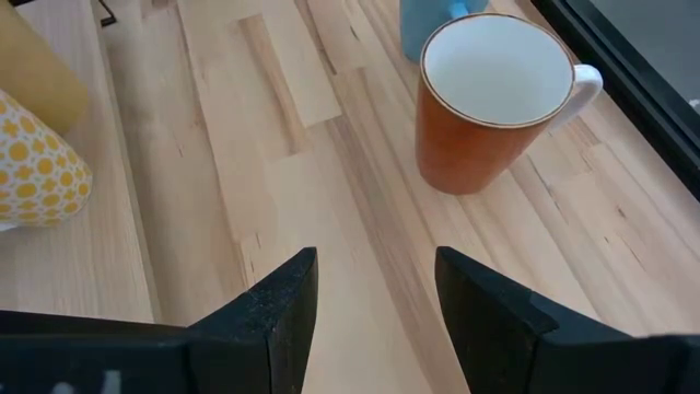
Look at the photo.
After trading the spots of the yellow-dotted mug at (45, 173) and the reddish-brown mug at (504, 89), which way would the yellow-dotted mug at (45, 173) have moved in the picture, left or right?
(a) left
(b) right
Answer: (b) right
Assuming grippers parked at each side edge of the image and the closer one picks things up, will the left gripper pick up the yellow-dotted mug at (45, 173)?
(a) yes
(b) no
Answer: (a) yes
Which sideways error, left or right from the camera's view, does the smooth blue mug at (417, 31) have when the gripper is the reference?
(a) right
(b) left
Answer: (a) right
Imagine walking toward the camera from a point far beyond both objects along its line of sight. Which would you reach first, the smooth blue mug at (417, 31) or the reddish-brown mug at (504, 89)?
(a) the smooth blue mug
(b) the reddish-brown mug
Answer: (a) the smooth blue mug
Towing the smooth blue mug at (417, 31) and the reddish-brown mug at (504, 89) away from the lens together, is the reddish-brown mug at (504, 89) the trailing one?
(a) yes
(b) no
Answer: (a) yes
